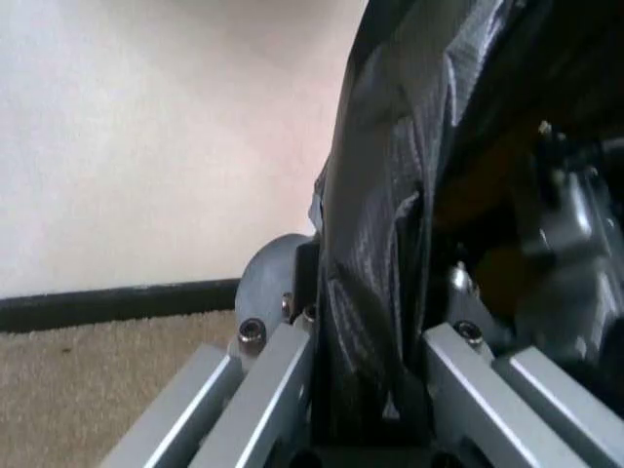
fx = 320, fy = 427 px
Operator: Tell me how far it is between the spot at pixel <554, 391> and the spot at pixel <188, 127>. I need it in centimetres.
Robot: It's about 36.7 centimetres.
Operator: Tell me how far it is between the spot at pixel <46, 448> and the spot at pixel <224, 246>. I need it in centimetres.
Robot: It's about 27.4 centimetres.
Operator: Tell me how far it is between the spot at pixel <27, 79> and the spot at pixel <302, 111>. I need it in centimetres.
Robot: It's about 27.2 centimetres.
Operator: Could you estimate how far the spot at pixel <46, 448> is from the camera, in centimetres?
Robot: Around 36.9 centimetres.
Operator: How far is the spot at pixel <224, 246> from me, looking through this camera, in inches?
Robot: That's 18.7 inches.
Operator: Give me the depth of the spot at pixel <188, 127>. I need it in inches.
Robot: Roughly 14.1 inches.
